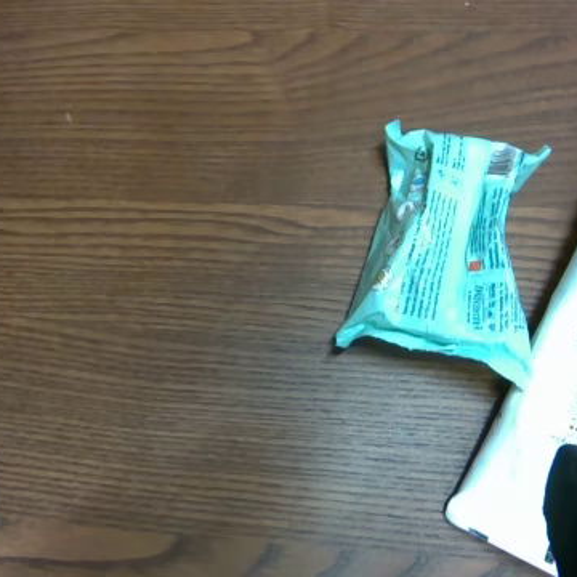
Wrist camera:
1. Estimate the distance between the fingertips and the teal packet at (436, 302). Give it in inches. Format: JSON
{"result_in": 5.8}
